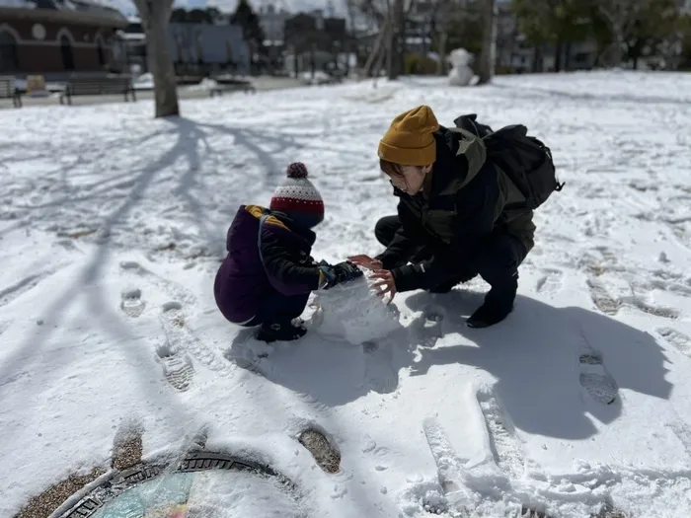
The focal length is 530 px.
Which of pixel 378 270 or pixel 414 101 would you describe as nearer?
pixel 378 270

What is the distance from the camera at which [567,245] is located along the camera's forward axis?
348cm

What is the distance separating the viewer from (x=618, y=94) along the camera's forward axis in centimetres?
1212

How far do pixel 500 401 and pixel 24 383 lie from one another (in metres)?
1.87

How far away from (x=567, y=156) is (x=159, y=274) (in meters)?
4.69

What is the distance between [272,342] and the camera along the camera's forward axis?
238 centimetres

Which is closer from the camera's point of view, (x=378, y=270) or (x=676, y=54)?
(x=378, y=270)

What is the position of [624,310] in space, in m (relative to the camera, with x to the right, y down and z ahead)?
(1.39, 0.26, 2.64)

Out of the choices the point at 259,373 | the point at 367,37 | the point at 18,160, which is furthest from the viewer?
the point at 367,37

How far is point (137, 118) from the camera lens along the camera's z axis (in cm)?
994

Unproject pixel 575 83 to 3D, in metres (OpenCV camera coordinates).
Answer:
(6.68, -5.11, 15.43)

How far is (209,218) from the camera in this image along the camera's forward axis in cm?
410

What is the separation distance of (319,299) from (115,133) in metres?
7.03

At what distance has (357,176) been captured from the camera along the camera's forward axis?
5.38 m

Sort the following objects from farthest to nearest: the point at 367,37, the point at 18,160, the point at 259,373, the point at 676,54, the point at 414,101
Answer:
the point at 367,37 > the point at 676,54 > the point at 414,101 > the point at 18,160 > the point at 259,373

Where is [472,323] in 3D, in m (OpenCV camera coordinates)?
(0.59, 0.30, 2.46)

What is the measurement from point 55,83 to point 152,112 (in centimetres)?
1820

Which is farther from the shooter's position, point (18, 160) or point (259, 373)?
point (18, 160)

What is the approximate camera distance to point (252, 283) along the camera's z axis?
233cm

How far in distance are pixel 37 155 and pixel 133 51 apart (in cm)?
4383

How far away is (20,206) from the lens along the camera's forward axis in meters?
4.36

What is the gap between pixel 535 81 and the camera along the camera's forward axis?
56.3 ft

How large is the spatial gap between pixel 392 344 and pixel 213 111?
995 cm
